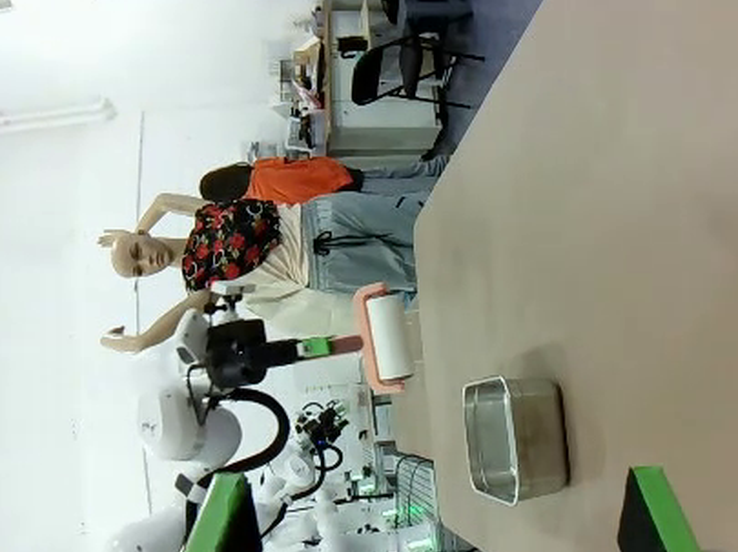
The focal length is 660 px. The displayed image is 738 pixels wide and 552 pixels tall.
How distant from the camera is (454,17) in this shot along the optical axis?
3.599 metres

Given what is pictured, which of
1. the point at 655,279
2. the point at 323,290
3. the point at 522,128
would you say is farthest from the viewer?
the point at 323,290

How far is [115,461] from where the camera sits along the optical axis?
4527 millimetres

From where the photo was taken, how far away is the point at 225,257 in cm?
205.2

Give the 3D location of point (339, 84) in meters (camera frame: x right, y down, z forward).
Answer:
(-0.225, -1.347, 4.544)

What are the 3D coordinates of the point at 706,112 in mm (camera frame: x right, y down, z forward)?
(203, -104, 360)

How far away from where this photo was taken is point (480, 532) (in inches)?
35.83

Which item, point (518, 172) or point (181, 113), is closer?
point (518, 172)

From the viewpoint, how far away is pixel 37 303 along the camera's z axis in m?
4.605

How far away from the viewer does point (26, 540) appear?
14.039ft

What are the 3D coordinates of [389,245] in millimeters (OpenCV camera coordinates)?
(59, -94, 2004)

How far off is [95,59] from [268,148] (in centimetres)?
154.4

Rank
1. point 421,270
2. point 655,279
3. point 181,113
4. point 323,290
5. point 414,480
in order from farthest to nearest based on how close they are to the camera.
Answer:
point 181,113 → point 414,480 → point 323,290 → point 421,270 → point 655,279

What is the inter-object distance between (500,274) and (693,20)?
446mm

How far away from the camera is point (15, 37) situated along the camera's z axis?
13.209 feet

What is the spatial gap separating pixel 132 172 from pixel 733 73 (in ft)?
16.653

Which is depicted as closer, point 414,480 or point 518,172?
point 518,172

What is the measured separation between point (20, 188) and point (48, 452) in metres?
2.026

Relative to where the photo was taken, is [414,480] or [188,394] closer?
[188,394]

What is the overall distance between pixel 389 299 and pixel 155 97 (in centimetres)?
464.7

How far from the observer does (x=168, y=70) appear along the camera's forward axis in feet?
15.188

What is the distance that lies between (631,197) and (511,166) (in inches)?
10.65

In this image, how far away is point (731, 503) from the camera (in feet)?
1.115
